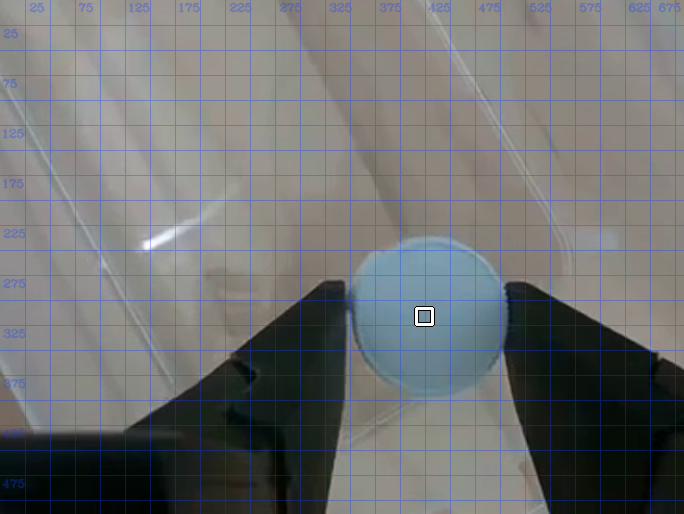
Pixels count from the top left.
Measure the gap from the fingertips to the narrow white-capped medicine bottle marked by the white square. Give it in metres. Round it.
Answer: 0.01 meters
